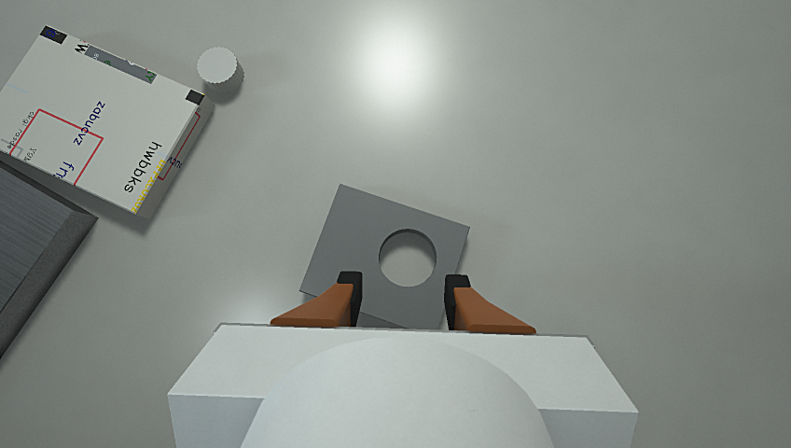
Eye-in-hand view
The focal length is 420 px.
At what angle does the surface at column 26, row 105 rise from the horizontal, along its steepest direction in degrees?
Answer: approx. 0 deg
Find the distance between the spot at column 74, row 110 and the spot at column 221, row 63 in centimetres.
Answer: approx. 7.8 cm
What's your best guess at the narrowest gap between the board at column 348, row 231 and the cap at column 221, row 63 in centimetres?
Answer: approx. 8.3 cm
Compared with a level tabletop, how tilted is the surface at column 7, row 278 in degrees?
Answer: approx. 0 deg
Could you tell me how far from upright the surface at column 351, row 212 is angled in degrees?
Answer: approx. 90 deg
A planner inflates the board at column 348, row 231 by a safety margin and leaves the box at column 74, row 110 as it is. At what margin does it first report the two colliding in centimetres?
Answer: approx. 8.4 cm
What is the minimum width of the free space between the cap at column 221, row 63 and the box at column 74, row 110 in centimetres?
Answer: approx. 0.7 cm
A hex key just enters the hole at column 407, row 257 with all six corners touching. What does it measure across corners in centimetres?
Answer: approx. 2.8 cm
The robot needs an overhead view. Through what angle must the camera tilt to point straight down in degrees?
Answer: approx. 11 deg
